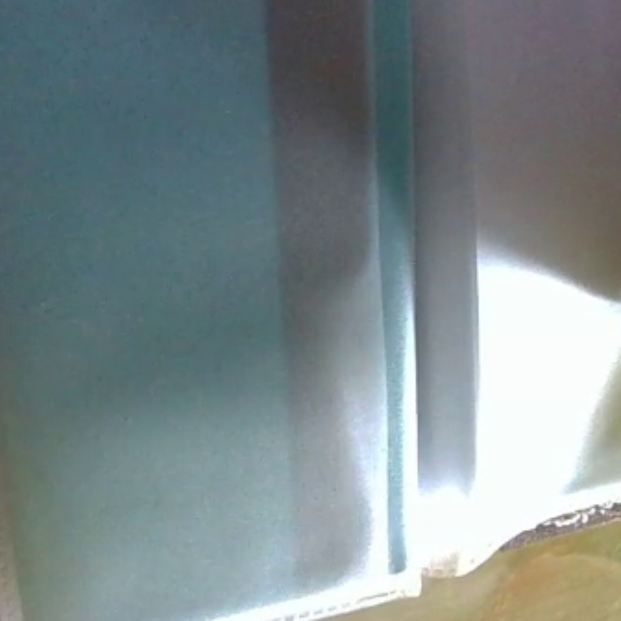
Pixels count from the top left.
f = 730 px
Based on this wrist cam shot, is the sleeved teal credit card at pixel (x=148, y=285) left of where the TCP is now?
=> yes
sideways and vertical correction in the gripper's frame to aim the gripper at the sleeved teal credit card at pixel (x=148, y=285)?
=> 22 mm left and 26 mm up
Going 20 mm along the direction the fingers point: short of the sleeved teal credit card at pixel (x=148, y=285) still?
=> no
